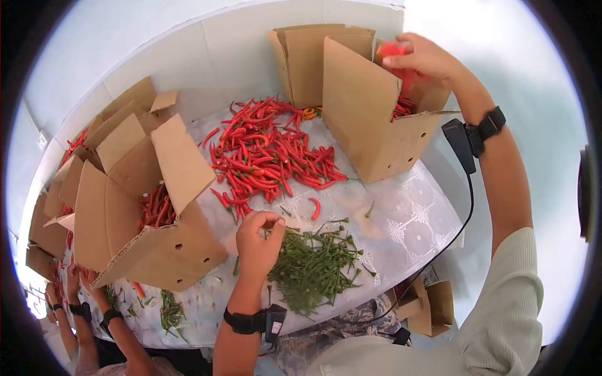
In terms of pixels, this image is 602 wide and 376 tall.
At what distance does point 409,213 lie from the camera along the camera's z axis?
1.274 feet

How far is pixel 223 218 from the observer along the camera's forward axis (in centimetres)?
40.5

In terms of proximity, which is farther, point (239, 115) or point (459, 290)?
point (459, 290)

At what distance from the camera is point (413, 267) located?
13.19 inches

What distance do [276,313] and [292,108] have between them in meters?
0.544

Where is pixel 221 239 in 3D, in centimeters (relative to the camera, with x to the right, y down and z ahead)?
(-16.9, 9.7, 38.1)

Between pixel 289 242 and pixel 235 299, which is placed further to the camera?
pixel 289 242

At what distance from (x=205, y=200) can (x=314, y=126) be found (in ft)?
1.184

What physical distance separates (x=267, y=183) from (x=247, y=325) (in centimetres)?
28.7

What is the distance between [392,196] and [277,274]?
11.89 inches

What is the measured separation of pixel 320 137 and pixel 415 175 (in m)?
0.278

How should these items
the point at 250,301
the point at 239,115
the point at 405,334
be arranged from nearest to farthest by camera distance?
the point at 250,301, the point at 405,334, the point at 239,115

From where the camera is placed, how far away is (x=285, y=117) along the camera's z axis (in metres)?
0.565

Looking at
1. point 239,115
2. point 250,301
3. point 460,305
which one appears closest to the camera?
point 250,301

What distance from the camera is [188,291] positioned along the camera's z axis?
0.321 metres

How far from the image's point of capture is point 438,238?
1.155 feet

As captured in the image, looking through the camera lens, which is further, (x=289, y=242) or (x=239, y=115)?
(x=239, y=115)

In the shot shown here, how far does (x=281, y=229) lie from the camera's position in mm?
306

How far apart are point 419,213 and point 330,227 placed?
0.701 feet

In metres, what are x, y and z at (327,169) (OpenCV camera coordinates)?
(0.062, -0.057, 0.440)

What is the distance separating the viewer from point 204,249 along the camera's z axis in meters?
0.298

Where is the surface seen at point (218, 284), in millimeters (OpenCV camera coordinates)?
(-165, 181, 331)

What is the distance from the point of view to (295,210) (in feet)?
1.342
